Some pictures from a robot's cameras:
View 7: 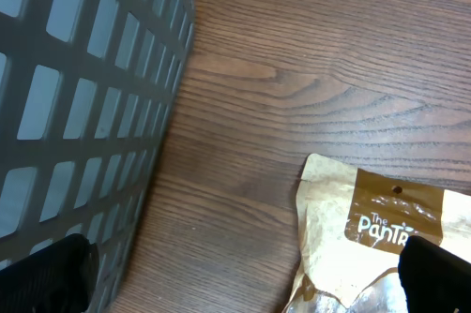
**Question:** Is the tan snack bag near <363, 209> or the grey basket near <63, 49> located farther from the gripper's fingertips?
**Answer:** tan snack bag

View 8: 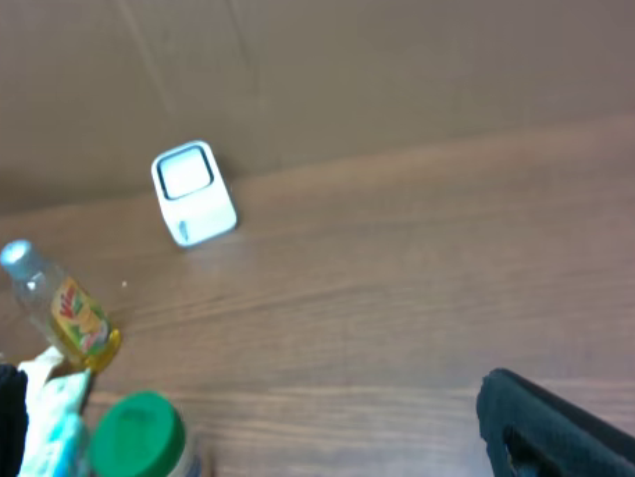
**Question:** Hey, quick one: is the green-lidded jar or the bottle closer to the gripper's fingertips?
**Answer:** green-lidded jar

